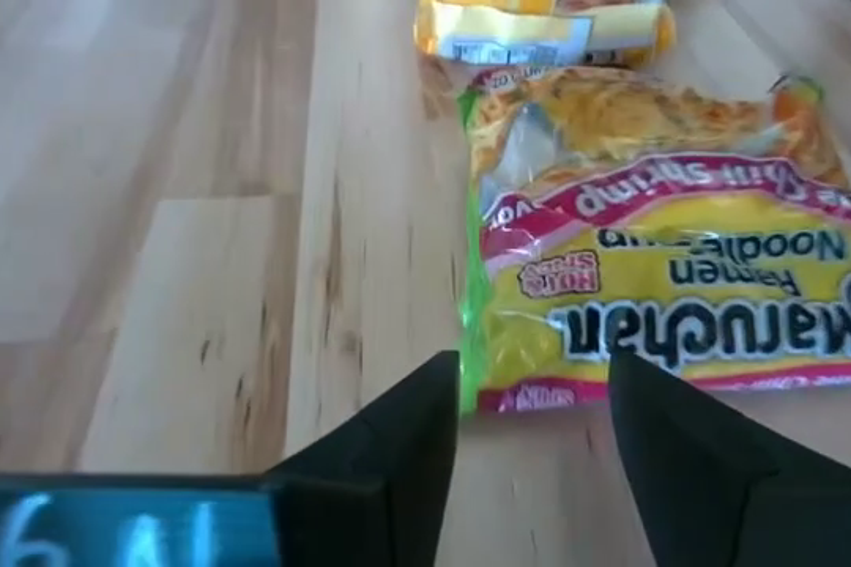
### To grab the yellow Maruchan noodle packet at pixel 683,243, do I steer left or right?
Easy: right.

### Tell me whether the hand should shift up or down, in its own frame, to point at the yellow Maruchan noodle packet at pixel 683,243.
Move the gripper up.

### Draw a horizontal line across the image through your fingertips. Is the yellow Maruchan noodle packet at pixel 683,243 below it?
No.

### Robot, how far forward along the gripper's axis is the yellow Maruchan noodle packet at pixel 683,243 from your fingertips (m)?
Still 0.027 metres.

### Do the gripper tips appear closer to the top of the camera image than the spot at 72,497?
Yes.

